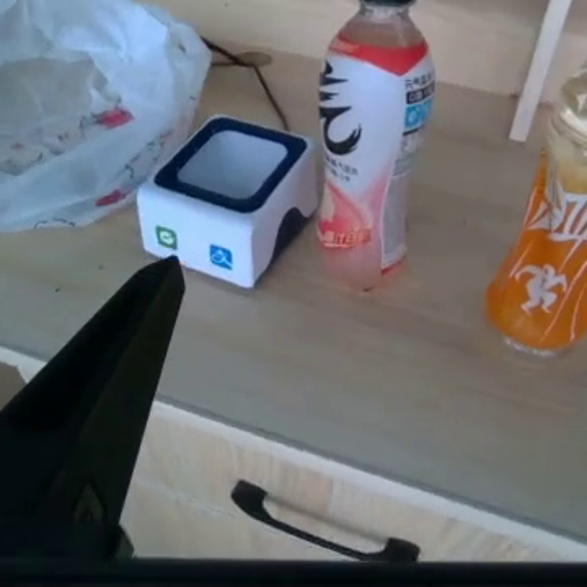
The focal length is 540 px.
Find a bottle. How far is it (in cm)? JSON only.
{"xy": [379, 70], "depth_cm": 27.5}
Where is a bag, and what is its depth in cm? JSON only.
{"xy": [17, 113], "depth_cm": 54.7}
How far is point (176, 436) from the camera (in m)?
0.36
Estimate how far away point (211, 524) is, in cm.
48.6
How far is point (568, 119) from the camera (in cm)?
26.5
